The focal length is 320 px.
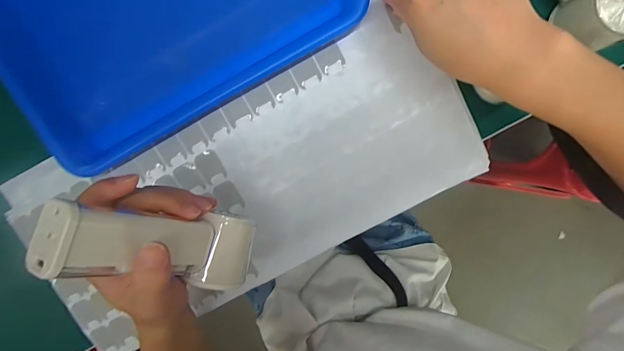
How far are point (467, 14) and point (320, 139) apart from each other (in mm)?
164

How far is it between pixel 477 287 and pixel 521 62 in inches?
46.42

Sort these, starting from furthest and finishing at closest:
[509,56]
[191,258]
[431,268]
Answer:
[431,268] > [191,258] > [509,56]

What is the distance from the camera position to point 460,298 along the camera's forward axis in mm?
1189

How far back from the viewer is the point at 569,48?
0.20 m

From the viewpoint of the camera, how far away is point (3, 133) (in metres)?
0.43

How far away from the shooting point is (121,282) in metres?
0.21

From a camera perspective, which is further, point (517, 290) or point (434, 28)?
point (517, 290)

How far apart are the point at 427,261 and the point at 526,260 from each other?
2.845 feet

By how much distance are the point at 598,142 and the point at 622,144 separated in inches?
0.51

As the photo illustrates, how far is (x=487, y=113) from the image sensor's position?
0.32 metres

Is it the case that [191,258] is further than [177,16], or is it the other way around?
[177,16]

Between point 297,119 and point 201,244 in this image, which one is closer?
point 201,244

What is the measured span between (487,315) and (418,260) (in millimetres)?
892

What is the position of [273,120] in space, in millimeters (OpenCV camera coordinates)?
(-39, -56, 323)

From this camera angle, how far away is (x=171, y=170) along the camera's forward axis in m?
0.33

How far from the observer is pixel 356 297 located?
461mm

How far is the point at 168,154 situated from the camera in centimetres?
32.6

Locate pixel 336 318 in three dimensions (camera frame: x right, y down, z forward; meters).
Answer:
(0.036, 0.206, 0.457)

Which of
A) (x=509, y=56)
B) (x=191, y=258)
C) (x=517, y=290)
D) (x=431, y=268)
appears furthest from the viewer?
(x=517, y=290)

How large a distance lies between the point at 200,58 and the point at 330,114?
40.9 cm

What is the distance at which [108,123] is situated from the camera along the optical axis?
1.555 feet

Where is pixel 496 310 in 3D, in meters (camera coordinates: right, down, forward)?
(0.663, 0.484, 1.143)
